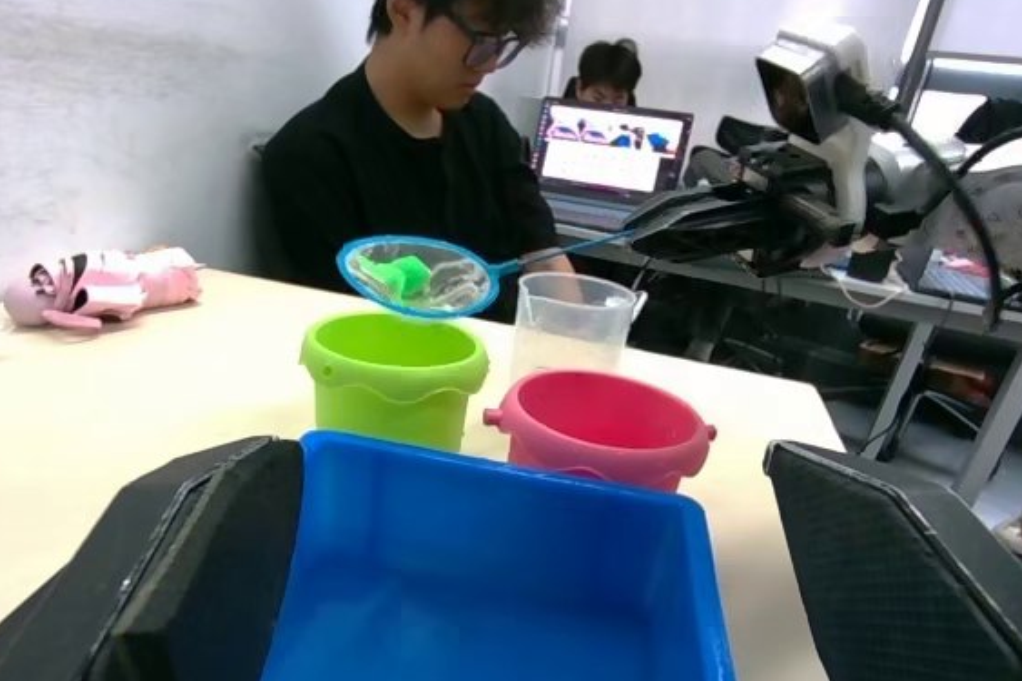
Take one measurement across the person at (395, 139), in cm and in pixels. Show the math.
Actual size ≈ 36.0 cm
Edges: (269, 139), (520, 139)
Size in pixels = 520 - 269 = 251 px
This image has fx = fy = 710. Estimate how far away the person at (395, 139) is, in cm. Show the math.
Distance = focal length * actual size / size in pixels = 710 * 36.0 / 251 = 101.8 cm
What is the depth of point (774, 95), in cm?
31.9
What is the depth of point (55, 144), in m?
0.671
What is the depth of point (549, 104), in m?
1.418
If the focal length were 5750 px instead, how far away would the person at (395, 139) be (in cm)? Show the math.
Distance = focal length * actual size / size in pixels = 5750 * 36.0 / 251 = 824.7 cm
